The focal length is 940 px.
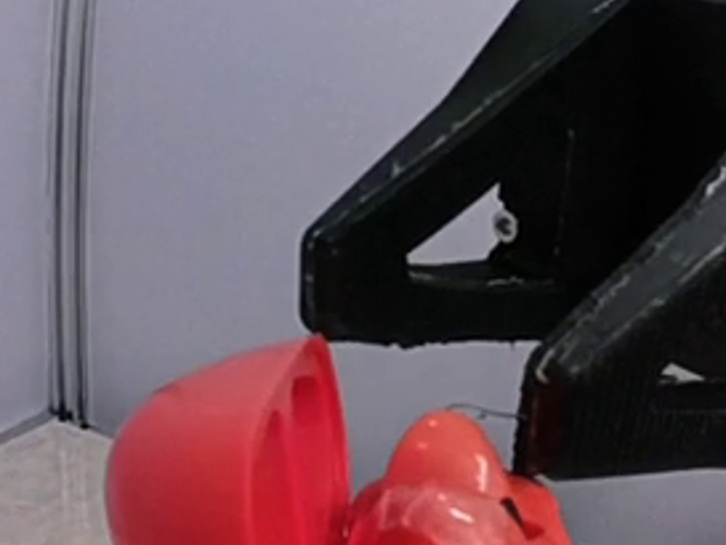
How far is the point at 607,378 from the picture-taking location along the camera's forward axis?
9.8 centimetres

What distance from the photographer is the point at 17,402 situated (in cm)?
91.9

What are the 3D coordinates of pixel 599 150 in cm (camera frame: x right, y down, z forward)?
(4.2, -2.1, 16.2)

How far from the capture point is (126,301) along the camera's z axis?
36.94 inches

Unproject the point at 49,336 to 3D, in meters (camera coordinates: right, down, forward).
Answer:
(-0.330, 0.070, 0.954)

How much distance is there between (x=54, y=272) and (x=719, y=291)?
0.911 meters

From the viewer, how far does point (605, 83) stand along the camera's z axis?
0.512 feet

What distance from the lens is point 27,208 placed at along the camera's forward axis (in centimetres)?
89.4

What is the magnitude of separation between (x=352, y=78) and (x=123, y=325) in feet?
1.172

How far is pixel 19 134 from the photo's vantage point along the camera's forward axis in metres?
0.863

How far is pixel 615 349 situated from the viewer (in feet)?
0.317

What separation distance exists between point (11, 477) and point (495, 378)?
0.431 meters

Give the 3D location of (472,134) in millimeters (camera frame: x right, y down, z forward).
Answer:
(17, -21, 144)

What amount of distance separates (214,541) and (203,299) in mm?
849

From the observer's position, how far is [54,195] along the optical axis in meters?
0.918

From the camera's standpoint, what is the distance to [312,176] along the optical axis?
0.830m
